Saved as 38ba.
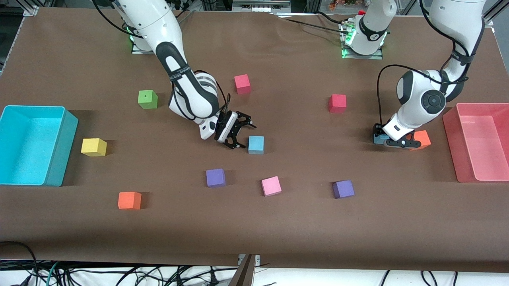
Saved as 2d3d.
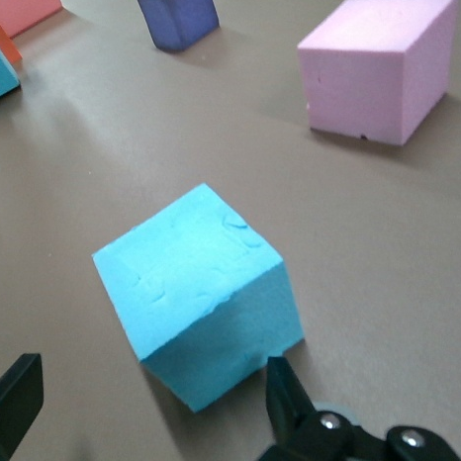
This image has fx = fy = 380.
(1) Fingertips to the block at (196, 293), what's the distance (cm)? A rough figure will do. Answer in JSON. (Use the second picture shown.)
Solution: {"estimate_cm": 5}
